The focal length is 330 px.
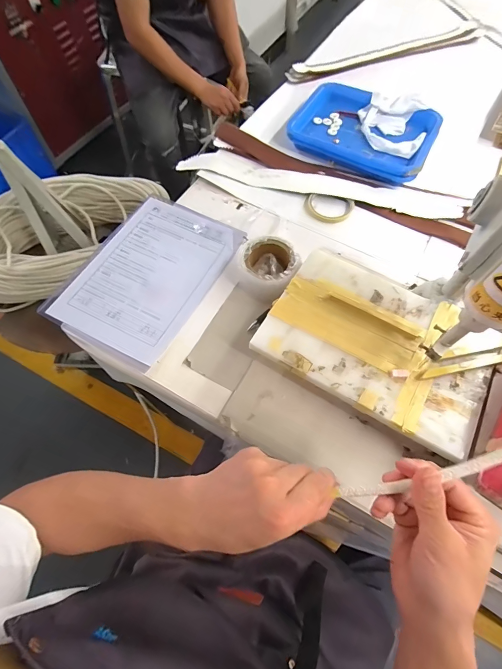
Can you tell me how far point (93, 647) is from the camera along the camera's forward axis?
0.24 metres

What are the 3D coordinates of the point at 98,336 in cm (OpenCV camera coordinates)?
(-23.6, 0.3, 51.6)

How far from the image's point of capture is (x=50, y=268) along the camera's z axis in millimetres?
822

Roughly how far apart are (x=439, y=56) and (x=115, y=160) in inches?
56.27

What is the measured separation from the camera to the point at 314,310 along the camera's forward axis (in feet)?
1.57

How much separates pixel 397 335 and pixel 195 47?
1180mm

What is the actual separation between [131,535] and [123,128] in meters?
1.56

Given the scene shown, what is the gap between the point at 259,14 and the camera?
1.79m

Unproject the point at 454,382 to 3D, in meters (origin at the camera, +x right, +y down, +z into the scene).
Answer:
(0.265, 0.062, 0.436)

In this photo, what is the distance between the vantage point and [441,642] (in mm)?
242

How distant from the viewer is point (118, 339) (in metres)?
0.52

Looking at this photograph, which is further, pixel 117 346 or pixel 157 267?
pixel 157 267

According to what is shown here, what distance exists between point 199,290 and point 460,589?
0.47m

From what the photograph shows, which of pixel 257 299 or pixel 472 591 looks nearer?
pixel 472 591

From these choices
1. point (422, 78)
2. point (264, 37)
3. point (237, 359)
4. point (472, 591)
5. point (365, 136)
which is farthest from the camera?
point (264, 37)

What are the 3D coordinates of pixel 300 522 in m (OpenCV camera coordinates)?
(0.037, 0.142, 0.253)

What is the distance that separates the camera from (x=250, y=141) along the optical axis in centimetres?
69.3

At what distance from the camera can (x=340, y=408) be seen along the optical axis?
48.4 cm

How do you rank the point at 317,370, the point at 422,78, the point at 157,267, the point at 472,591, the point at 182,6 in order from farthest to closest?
the point at 182,6 > the point at 422,78 > the point at 157,267 > the point at 317,370 > the point at 472,591

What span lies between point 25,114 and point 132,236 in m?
1.21

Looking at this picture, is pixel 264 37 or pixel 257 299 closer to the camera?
pixel 257 299

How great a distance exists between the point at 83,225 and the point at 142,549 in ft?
2.68

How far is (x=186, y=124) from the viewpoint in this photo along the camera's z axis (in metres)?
1.59
